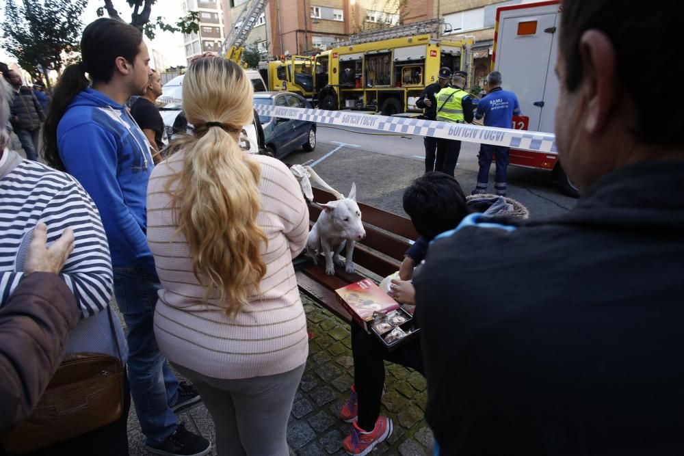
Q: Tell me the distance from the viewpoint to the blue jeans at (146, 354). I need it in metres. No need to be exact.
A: 1.9
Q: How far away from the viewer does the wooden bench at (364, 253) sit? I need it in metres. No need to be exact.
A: 2.6
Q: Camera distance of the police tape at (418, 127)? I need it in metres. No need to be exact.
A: 3.7
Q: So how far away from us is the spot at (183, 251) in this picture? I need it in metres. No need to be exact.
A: 1.3
